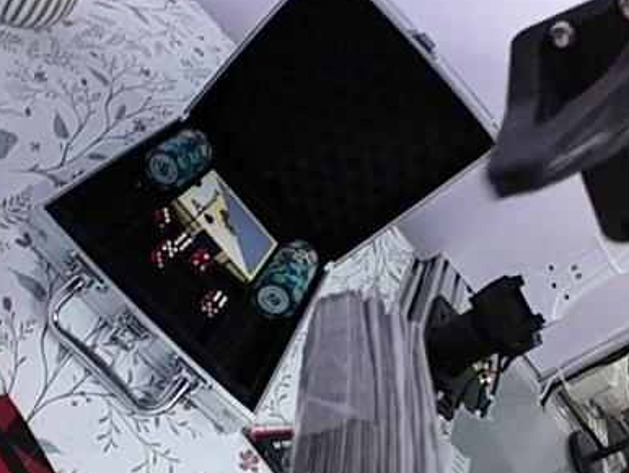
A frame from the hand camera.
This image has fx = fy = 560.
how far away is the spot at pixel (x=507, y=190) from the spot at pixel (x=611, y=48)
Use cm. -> 6.3cm
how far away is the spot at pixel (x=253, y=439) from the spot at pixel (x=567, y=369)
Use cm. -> 65.7cm
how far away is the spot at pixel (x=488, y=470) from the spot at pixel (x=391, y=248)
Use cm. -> 30.9cm
